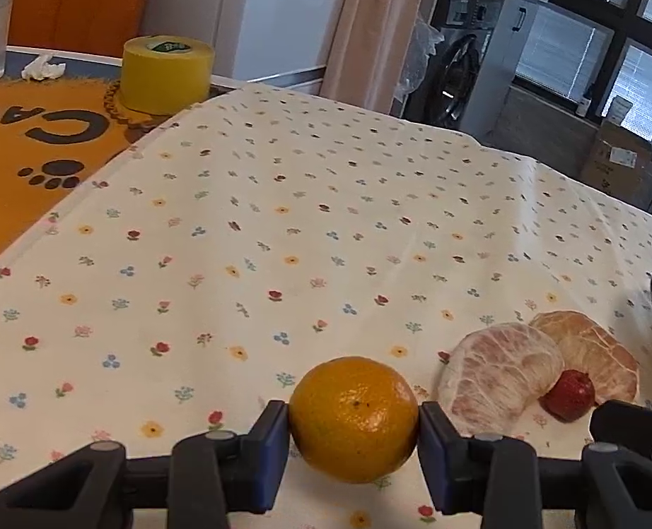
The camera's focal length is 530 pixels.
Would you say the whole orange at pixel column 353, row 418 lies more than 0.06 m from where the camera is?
yes

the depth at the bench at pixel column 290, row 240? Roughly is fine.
0.30 m

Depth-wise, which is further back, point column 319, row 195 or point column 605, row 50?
point column 605, row 50

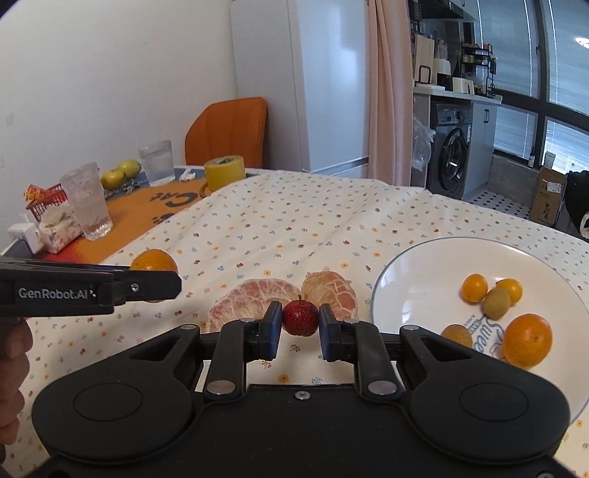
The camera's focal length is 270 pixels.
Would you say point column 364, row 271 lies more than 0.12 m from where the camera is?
yes

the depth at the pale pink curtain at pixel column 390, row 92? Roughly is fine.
1.00 m

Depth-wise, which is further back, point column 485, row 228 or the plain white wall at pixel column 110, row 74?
the plain white wall at pixel column 110, row 74

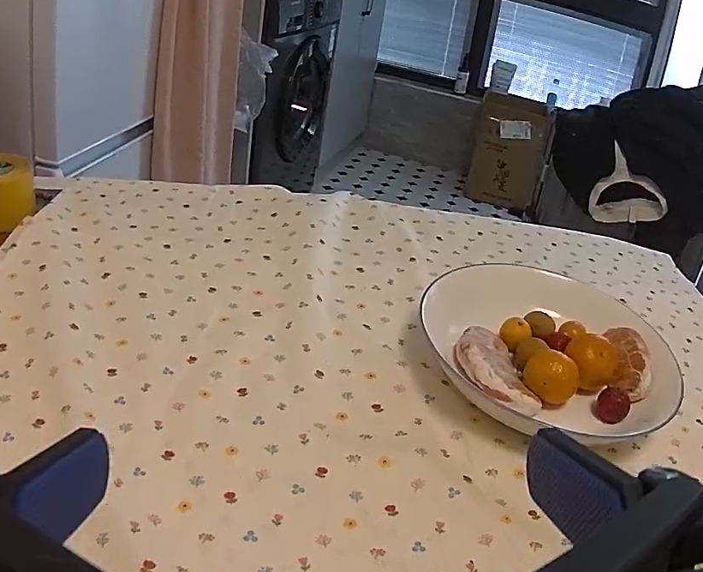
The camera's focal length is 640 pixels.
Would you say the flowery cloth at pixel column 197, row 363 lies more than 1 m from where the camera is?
no

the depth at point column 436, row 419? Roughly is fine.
0.41 m

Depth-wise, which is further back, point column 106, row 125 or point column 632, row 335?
point column 106, row 125

